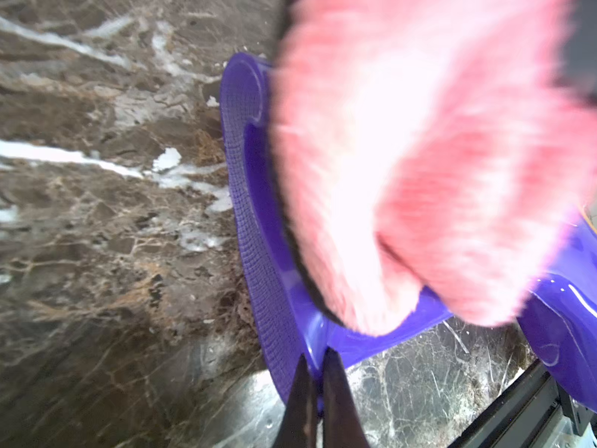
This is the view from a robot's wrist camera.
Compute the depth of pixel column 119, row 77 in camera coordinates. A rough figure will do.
Looks like 11 cm.
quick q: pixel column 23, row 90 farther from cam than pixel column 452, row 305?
Yep.
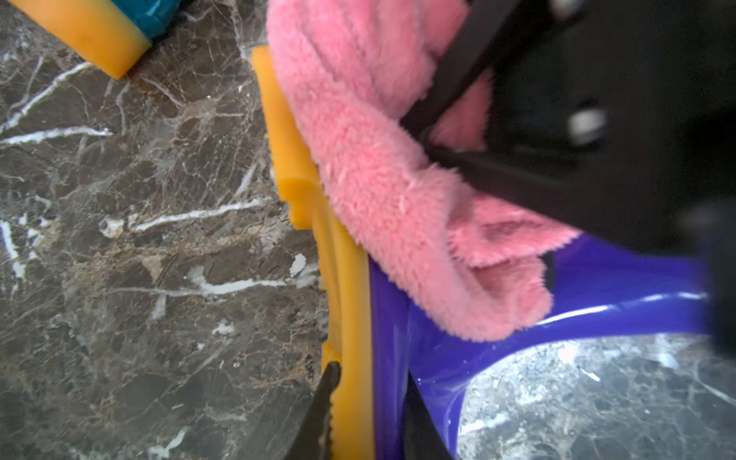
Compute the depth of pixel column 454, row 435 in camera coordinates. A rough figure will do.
Looks like 13 cm.
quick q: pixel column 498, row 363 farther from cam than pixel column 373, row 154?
Yep.
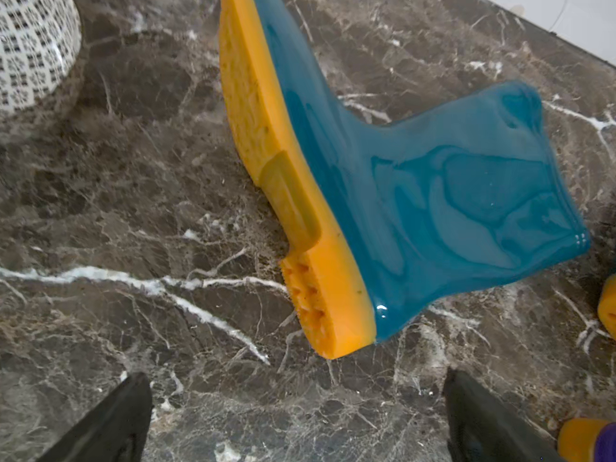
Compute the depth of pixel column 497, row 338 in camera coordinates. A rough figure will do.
Looks like 28 cm.
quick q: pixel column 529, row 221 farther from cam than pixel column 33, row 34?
Yep.
